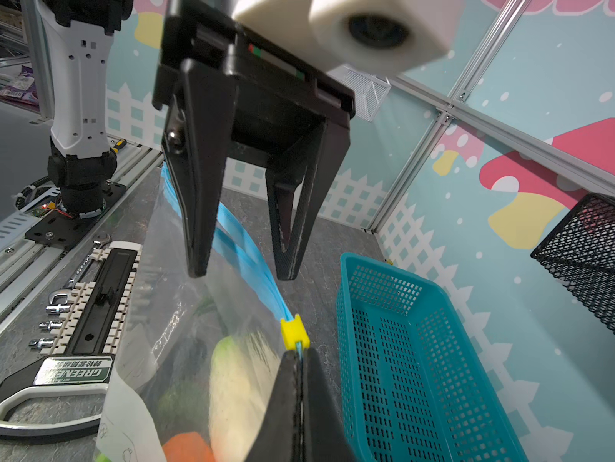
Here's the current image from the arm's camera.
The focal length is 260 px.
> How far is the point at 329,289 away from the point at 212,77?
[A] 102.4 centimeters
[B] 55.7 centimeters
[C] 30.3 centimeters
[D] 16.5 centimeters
B
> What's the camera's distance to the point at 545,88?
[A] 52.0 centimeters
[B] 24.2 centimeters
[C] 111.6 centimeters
A
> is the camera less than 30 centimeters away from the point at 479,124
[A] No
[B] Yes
A
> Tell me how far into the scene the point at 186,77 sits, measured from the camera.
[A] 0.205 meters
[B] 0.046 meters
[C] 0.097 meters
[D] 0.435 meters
C
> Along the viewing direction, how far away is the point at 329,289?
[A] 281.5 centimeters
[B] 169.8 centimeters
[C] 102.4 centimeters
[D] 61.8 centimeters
D
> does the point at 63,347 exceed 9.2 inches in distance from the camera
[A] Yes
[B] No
A
